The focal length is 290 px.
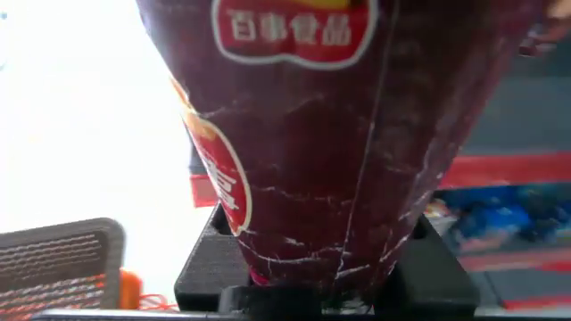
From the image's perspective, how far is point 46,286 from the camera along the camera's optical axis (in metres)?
0.34

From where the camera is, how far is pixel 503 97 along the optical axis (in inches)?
19.18

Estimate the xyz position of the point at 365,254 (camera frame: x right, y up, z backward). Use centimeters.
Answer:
(1.7, -2.0, -6.4)

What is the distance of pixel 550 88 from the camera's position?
51.8 centimetres

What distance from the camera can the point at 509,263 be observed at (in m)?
0.77

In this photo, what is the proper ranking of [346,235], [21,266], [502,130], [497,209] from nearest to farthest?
1. [346,235]
2. [21,266]
3. [502,130]
4. [497,209]

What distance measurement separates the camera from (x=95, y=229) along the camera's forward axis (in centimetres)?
35.3

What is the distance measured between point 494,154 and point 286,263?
0.43m

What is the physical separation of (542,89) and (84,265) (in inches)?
29.68

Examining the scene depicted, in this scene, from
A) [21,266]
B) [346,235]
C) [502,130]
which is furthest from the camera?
[502,130]

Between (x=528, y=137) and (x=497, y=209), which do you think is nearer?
(x=528, y=137)

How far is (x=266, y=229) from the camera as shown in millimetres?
59

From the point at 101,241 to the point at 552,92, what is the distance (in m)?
0.74

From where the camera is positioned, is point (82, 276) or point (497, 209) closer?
point (82, 276)

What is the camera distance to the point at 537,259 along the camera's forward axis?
0.79 metres

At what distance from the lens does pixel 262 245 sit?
6.3 centimetres

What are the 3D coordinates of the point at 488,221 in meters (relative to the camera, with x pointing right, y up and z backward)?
(0.448, -0.132, -0.653)

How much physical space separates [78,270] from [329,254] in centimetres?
40.5

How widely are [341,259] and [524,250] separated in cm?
97.8

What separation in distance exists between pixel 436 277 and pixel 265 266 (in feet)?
0.14

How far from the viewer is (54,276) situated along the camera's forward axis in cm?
34.7

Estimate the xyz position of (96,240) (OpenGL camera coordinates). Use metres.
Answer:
(-0.231, -0.095, -0.353)

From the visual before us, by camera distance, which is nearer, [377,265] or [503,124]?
[377,265]
